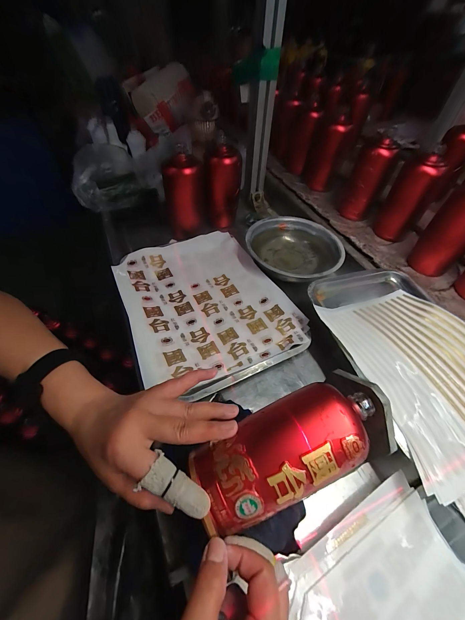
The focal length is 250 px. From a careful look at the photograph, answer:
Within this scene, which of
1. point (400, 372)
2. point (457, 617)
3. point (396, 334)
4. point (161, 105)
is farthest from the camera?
point (161, 105)

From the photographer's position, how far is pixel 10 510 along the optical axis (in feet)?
0.639

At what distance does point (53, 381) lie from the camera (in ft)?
0.892

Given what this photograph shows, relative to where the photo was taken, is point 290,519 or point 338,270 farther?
point 338,270

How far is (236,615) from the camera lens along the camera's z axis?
0.624ft

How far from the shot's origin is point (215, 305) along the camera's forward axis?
0.477 metres

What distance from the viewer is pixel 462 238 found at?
1.523ft

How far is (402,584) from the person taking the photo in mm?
254

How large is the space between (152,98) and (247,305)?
2.017 feet

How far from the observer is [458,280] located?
19.72 inches

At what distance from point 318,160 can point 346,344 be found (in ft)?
1.944

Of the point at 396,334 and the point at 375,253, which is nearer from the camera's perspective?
the point at 396,334

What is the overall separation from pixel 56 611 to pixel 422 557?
351mm

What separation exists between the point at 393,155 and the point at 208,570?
738 millimetres

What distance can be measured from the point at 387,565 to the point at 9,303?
0.519m

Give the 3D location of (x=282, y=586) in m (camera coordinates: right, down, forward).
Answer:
(0.038, 0.212, 0.195)

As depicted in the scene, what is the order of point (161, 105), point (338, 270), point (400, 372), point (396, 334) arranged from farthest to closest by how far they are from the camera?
point (161, 105)
point (338, 270)
point (396, 334)
point (400, 372)

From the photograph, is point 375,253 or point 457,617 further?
point 375,253

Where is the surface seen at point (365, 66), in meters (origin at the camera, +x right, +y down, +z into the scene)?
(0.590, -1.080, 1.128)

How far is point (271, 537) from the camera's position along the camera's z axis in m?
0.243

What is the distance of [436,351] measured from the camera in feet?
1.258

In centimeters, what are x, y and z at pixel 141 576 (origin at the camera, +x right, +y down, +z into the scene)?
(-10.7, 31.4, 29.9)

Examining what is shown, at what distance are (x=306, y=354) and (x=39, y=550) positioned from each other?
37.9 centimetres
